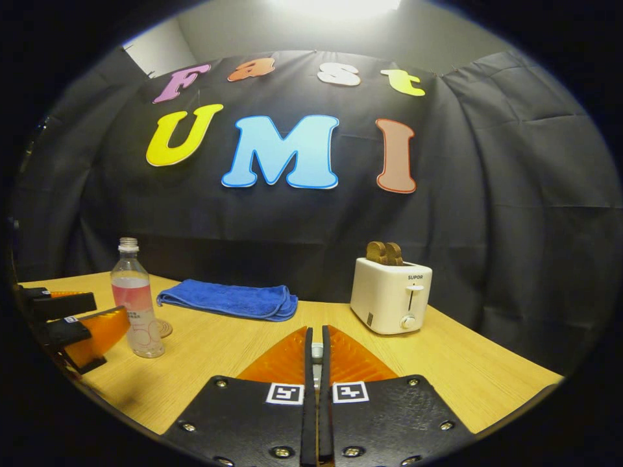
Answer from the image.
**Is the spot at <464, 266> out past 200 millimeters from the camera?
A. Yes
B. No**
A

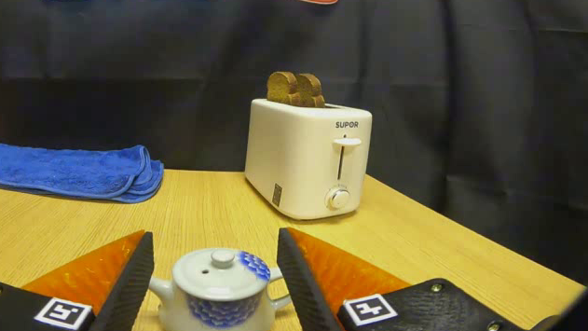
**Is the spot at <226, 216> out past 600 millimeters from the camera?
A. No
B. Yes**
A

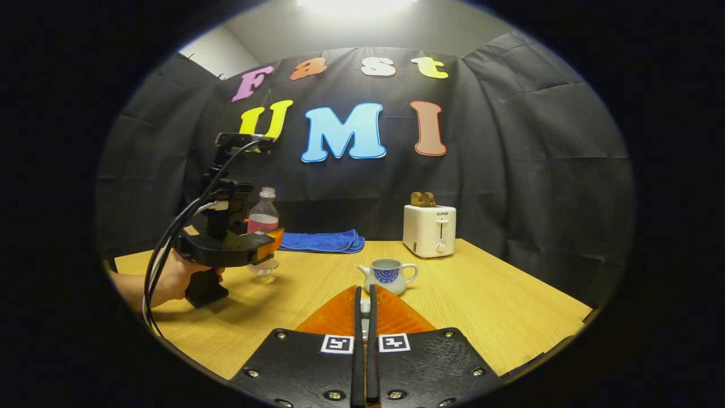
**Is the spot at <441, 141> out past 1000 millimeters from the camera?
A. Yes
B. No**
B

